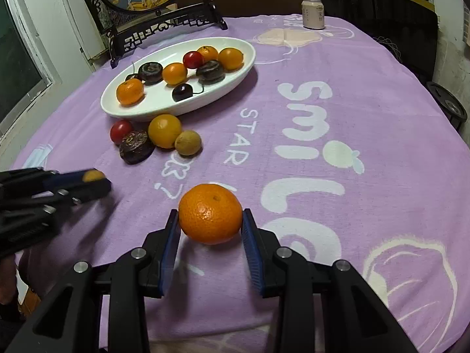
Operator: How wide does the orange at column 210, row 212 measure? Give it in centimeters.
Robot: Roughly 3.5 centimeters
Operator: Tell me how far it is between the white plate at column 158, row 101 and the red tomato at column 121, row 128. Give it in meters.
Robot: Roughly 0.076 meters
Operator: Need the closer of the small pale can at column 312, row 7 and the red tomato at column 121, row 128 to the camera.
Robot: The red tomato
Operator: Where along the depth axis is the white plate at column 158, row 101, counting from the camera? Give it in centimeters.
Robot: Roughly 27.2 centimeters
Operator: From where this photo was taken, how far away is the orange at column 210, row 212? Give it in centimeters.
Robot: Roughly 10.3 centimeters
